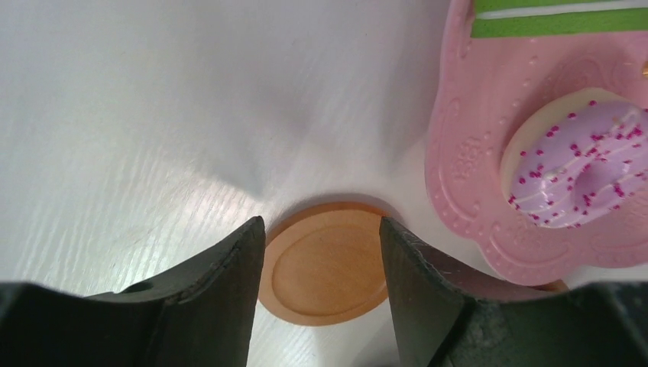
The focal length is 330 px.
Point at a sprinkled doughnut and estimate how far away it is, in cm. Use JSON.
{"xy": [575, 160], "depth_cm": 13.7}
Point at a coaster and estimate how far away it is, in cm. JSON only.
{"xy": [322, 287], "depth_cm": 19.2}
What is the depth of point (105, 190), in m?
0.140
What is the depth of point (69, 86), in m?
0.117
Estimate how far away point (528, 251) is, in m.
0.201
